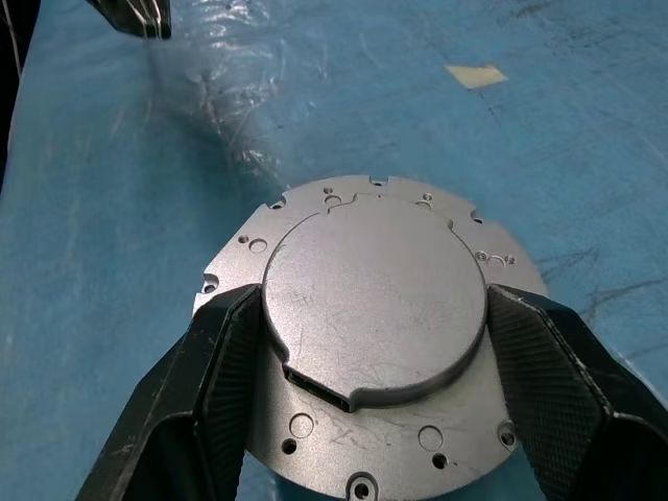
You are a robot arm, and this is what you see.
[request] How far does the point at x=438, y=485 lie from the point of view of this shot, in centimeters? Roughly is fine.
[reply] 8 cm
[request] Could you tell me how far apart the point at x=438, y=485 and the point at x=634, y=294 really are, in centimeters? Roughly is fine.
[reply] 11 cm
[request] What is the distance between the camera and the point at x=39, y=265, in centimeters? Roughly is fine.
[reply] 19 cm
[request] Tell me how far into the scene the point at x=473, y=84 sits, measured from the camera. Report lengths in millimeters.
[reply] 226 mm
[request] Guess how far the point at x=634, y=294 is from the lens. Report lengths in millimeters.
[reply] 142 mm
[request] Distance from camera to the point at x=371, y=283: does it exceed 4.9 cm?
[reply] yes
